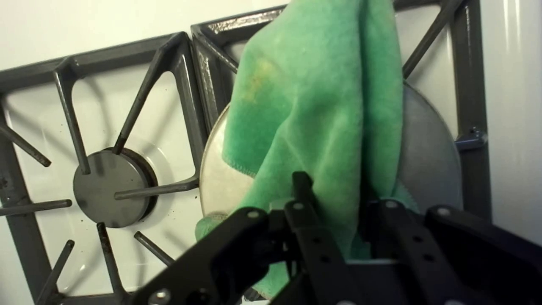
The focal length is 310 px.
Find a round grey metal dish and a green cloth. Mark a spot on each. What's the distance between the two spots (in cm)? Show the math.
Round grey metal dish: pixel (430, 165), depth: about 17.4 cm
Green cloth: pixel (316, 96), depth: about 13.9 cm
Gap in the image plane: about 7.5 cm
Depth gap = 17.4 - 13.9 = 3.5 cm
Total distance = sqrt(gap in the image plane^2 + depth gap^2) = sqrt(7.5^2 + 3.5^2) = 8.3 cm
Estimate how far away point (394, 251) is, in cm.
10.6
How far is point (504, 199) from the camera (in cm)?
26.1
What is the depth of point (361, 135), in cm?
13.8
